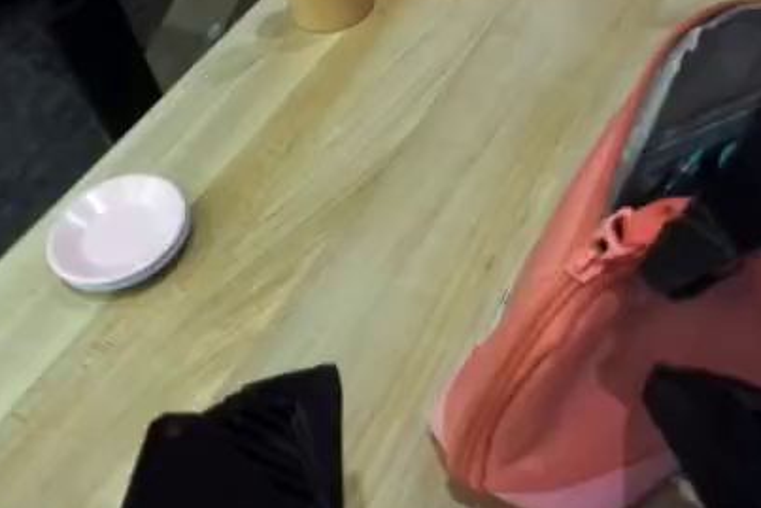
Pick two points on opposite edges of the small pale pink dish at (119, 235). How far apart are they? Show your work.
Physical span ≈ 7.9 cm
Edge pixels: (51, 267), (184, 201)
Apparent span = sqrt((184 - 51)^2 + (267 - 201)^2) = 148 px
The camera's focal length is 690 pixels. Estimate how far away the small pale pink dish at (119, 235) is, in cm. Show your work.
Depth = focal length * physical span / apparent span = 690 * 7.9 / 148 = 36.8 cm
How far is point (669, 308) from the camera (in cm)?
21.5
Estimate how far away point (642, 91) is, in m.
0.235
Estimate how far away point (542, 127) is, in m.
0.378
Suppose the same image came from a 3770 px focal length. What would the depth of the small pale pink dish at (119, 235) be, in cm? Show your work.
Depth = focal length * physical span / apparent span = 3770 * 7.9 / 148 = 201.2 cm
